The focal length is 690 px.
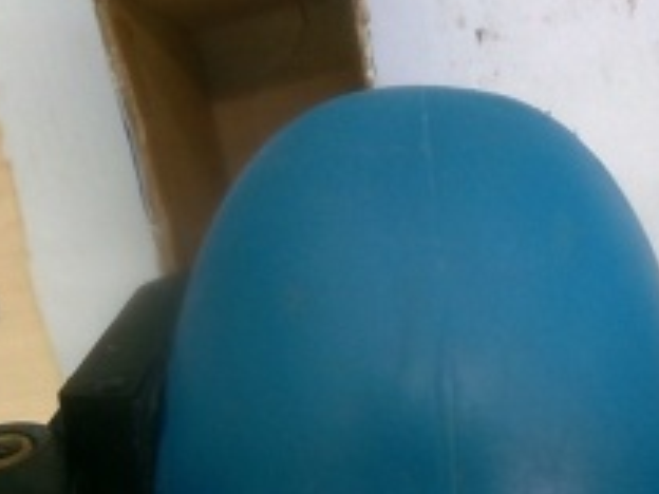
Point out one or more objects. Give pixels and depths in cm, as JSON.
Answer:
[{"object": "bottle", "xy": [422, 368], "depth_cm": 6.6}]

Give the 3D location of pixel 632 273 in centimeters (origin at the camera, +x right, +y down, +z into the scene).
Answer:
(3.4, 0.3, 7.8)

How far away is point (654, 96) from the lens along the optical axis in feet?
1.335

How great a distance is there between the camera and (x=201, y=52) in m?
0.411

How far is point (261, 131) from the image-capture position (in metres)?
0.421

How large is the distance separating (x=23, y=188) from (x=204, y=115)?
5.46 inches

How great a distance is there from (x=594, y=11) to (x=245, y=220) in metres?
0.384

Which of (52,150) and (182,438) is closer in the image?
(182,438)

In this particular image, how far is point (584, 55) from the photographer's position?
1.332 ft

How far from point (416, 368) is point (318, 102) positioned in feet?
1.198

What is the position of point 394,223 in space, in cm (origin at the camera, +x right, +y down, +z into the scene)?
(0.7, -0.3, 7.5)

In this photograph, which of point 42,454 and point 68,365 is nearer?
point 42,454

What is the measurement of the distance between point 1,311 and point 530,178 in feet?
1.500

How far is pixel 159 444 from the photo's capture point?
2.98 inches

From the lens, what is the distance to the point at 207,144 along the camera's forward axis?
386 millimetres

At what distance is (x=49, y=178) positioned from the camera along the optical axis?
44.0 centimetres

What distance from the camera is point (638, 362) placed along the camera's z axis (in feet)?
0.235

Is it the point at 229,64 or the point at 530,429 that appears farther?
the point at 229,64
